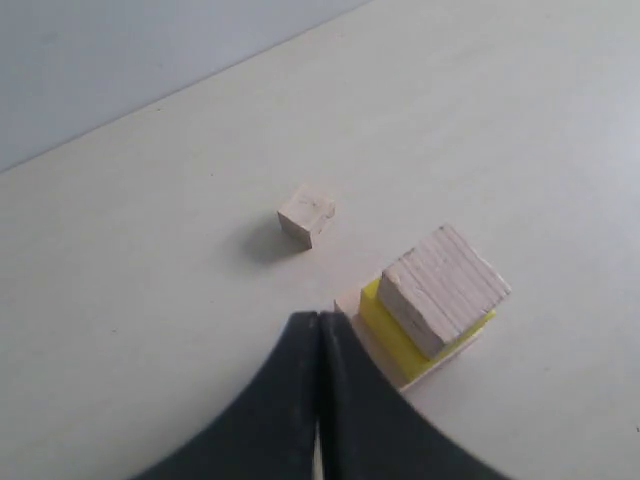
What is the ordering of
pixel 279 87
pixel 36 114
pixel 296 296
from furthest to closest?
1. pixel 279 87
2. pixel 36 114
3. pixel 296 296

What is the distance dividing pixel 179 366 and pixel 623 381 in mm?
379

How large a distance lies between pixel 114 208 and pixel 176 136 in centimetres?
10.5

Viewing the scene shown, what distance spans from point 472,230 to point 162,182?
0.32 metres

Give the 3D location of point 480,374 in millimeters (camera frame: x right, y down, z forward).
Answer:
(139, 134, 425)

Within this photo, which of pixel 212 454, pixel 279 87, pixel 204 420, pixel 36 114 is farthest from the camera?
pixel 279 87

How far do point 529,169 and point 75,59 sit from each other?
1.529 feet

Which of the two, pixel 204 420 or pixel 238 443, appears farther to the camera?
pixel 204 420

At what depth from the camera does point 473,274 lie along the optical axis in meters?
0.27

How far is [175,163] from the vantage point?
0.54 meters

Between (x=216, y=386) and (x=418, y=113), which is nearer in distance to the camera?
(x=216, y=386)

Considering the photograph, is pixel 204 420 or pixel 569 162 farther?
pixel 569 162

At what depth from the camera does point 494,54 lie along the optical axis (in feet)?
1.94

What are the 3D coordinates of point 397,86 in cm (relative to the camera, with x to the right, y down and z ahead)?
(9.2, -15.3, 57.5)

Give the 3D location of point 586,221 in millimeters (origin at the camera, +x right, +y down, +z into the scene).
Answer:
(262, 3, 486)

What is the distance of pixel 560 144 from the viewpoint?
52.8cm

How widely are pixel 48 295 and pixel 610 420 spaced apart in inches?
19.96

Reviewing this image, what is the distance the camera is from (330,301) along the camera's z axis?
18.08 inches

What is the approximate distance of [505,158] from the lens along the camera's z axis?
0.52m

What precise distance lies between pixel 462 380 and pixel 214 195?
298 mm

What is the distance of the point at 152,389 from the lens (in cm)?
43.0

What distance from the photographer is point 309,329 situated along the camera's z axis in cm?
10.4

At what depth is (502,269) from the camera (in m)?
0.47
